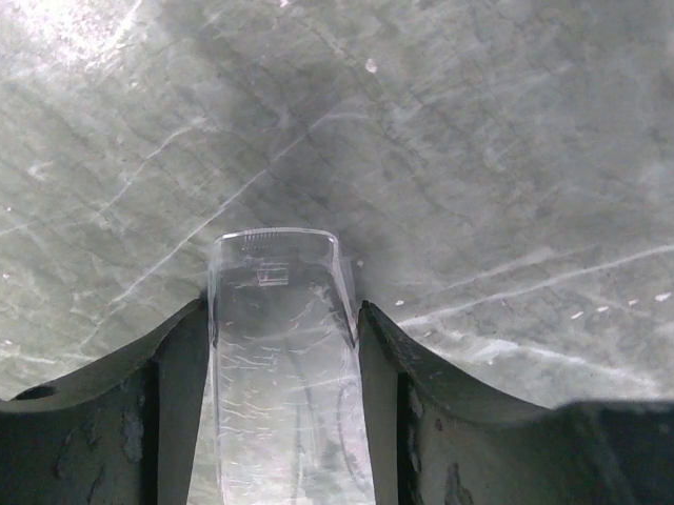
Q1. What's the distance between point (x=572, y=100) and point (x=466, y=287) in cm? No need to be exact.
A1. Around 6 centimetres

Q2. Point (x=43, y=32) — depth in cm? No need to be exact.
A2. Around 10 centimetres

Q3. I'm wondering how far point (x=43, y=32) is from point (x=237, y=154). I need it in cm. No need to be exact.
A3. Around 5 centimetres

